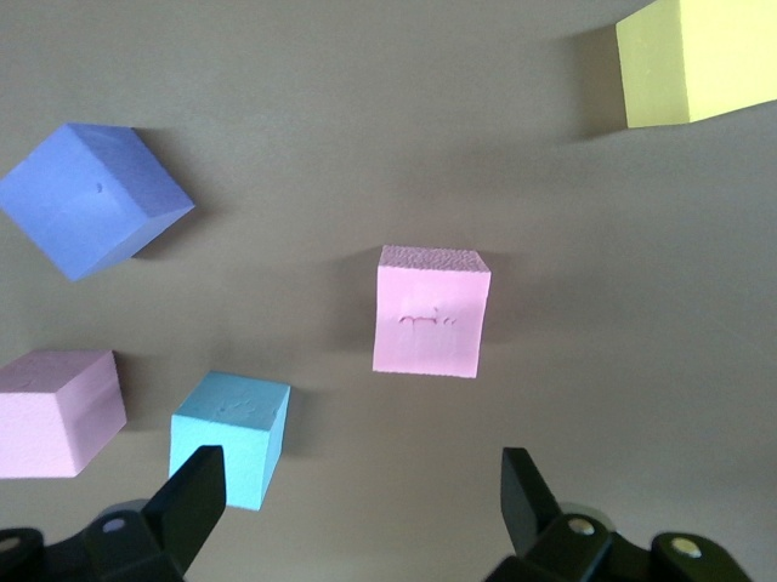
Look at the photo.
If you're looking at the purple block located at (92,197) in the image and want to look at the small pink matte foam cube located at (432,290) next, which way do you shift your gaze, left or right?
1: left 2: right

2

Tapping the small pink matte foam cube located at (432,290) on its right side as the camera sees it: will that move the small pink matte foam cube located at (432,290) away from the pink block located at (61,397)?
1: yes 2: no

2

